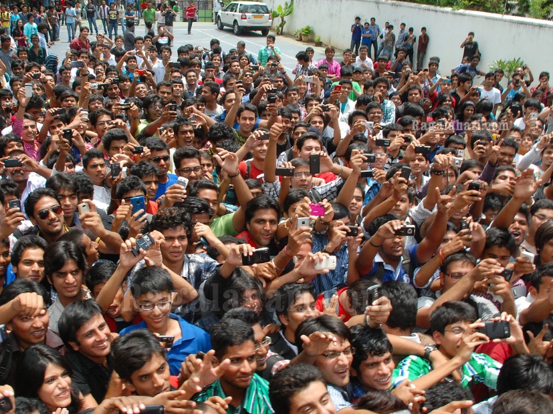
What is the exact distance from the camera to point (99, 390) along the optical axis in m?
3.12

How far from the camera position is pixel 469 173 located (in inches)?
218

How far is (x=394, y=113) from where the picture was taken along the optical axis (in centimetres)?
876

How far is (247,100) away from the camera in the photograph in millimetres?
9077

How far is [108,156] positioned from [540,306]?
14.0ft

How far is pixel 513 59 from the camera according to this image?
1439cm

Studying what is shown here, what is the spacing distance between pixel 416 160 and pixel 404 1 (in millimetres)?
16255

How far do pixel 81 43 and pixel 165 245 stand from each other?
10736 mm

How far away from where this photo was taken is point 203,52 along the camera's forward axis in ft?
47.2

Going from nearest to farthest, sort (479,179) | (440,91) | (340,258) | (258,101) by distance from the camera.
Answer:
(340,258), (479,179), (258,101), (440,91)

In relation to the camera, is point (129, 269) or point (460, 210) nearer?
point (129, 269)

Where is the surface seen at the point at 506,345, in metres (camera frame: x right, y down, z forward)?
(1.34, 0.81, 3.46)

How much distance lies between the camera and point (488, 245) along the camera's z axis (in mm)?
4374

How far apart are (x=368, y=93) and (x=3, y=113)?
549 centimetres

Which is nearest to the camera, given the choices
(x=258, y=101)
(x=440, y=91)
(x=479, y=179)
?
(x=479, y=179)

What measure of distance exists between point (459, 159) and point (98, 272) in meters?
3.70

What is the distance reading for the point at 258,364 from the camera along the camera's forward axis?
3141 mm

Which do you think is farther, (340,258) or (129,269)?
(340,258)

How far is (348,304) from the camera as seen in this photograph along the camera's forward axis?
371cm

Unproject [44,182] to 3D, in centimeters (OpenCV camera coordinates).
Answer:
(-217, -23, 536)

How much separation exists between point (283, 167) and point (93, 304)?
6.92ft

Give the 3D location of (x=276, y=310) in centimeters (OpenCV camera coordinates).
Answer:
(0, 63, 355)

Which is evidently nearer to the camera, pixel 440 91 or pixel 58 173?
pixel 58 173
